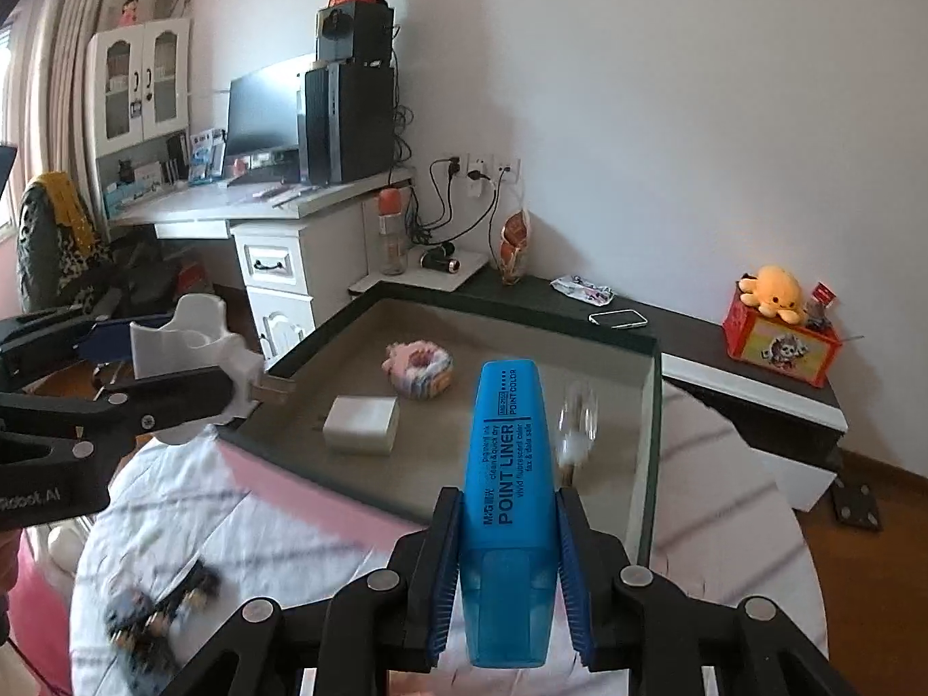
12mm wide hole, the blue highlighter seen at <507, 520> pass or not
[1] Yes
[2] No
[2] No
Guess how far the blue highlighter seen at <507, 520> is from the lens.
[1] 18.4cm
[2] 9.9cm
[2] 9.9cm
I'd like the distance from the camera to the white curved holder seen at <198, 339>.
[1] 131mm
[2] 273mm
[1] 131mm
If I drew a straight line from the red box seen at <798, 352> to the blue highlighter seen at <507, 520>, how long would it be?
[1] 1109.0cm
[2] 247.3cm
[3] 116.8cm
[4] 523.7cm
[3] 116.8cm
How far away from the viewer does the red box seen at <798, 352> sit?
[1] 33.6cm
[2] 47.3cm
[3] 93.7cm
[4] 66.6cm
[3] 93.7cm
